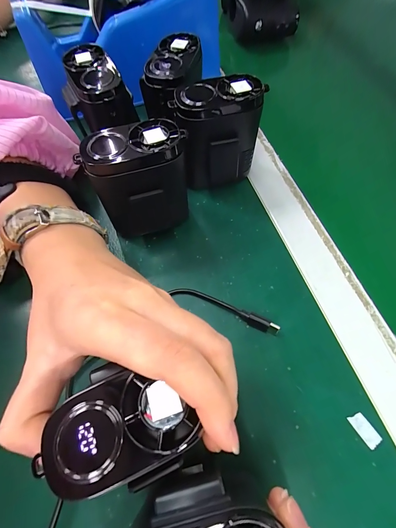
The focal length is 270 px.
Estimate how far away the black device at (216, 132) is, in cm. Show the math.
Edge pixels: (221, 76), (221, 186)
Physical size: about 9.5 cm
Size in the image = 186 - 76 = 110 px
Distance = focal length * physical size / size in the image = 270 * 9.5 / 110 = 23.3 cm
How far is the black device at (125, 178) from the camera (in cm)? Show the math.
Edge pixels: (131, 124), (131, 238)
Physical size: about 8.6 cm
Size in the image = 238 - 124 = 114 px
Distance = focal length * physical size / size in the image = 270 * 8.6 / 114 = 20.4 cm
